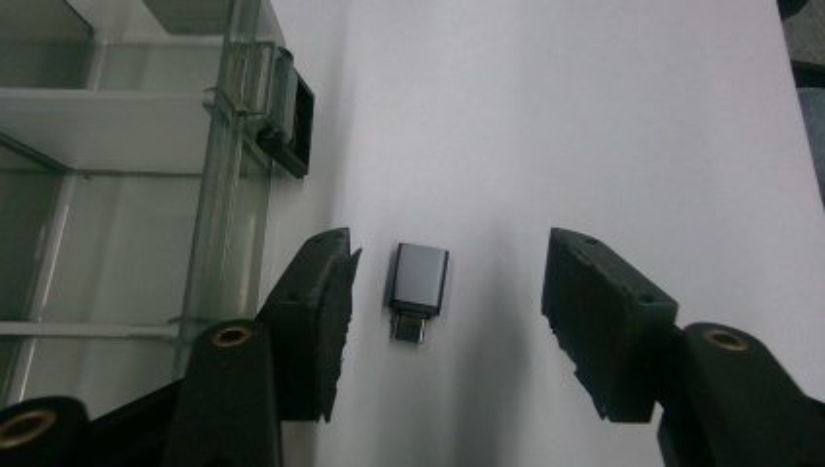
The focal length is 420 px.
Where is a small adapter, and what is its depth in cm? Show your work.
Position in the image: (417, 296)
Endpoints: (409, 342), (424, 247)
Span in the image = sqrt((424 - 409)**2 + (342 - 247)**2) = 96 px
Physical span ~ 2.6 cm
Distance = focal length * physical span / span in the image = 420 * 2.6 / 96 = 11.4 cm
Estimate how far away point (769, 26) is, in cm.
14.7
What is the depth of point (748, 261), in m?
0.126
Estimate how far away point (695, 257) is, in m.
0.127
